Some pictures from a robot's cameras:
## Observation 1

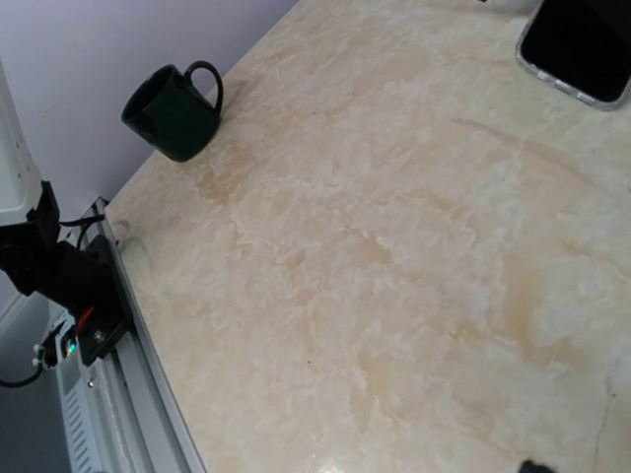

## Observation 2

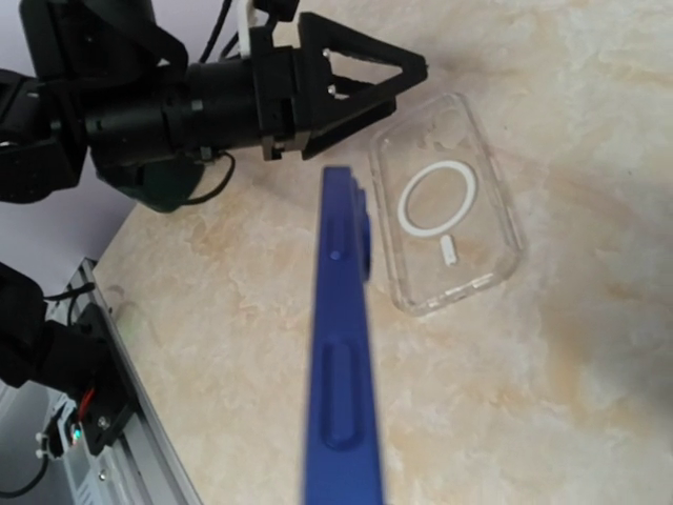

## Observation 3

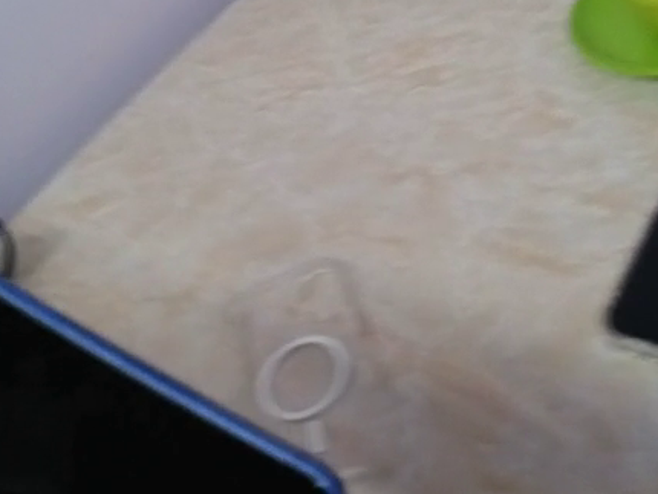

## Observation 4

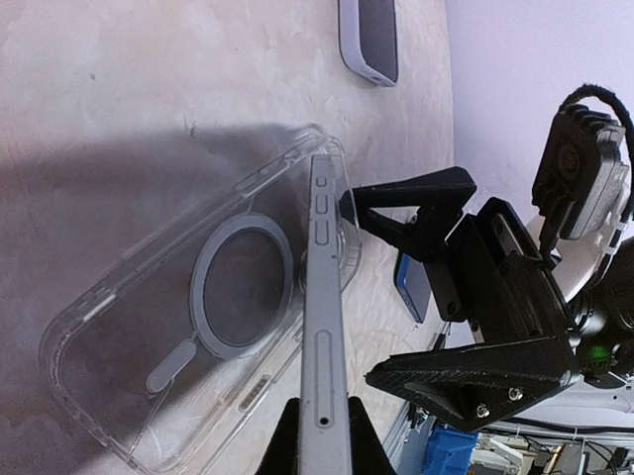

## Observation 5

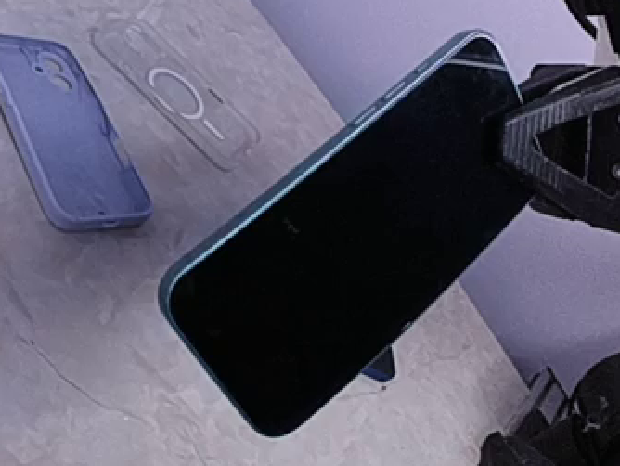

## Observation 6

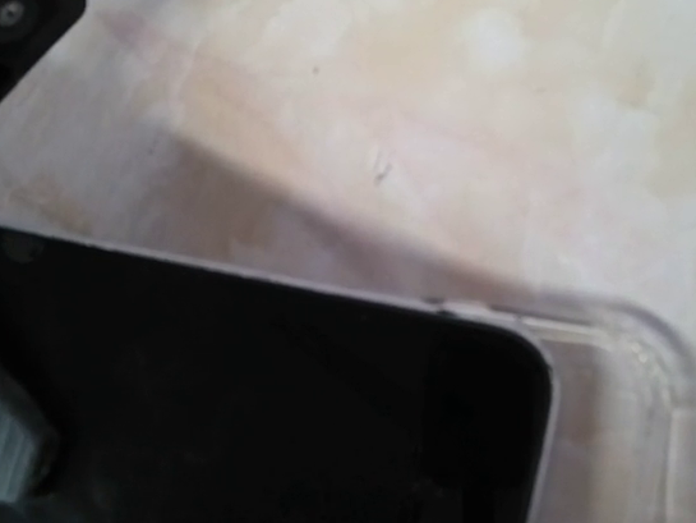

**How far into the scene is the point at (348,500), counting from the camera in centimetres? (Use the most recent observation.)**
10

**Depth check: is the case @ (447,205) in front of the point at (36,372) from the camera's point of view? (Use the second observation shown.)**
yes

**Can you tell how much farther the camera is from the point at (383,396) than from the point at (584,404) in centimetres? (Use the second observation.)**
7

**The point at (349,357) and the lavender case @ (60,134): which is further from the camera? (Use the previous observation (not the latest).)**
lavender case @ (60,134)

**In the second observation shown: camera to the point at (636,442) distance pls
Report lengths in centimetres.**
20

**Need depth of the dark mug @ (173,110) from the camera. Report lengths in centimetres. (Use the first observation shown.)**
54

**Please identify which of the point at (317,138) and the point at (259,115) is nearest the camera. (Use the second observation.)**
point at (259,115)

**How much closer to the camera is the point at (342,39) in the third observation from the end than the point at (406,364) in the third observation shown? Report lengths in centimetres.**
24

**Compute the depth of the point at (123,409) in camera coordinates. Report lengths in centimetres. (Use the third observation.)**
17

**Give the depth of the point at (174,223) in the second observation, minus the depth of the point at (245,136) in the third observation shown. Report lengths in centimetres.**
-8

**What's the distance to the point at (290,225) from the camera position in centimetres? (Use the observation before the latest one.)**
19

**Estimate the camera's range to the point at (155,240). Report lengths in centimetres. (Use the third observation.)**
59

